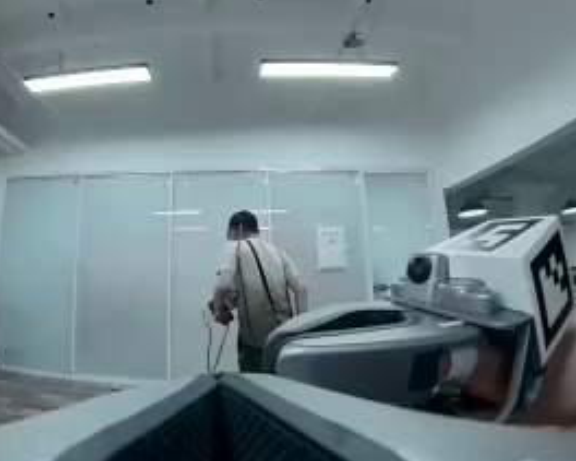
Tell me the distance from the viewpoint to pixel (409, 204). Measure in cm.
around 408.5 cm
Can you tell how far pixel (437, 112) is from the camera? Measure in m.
around 4.250 m
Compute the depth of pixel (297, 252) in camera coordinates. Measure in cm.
around 374.5 cm
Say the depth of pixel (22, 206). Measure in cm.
around 324.9 cm
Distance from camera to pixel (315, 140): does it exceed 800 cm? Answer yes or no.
no
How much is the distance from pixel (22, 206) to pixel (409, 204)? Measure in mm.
around 4838 mm
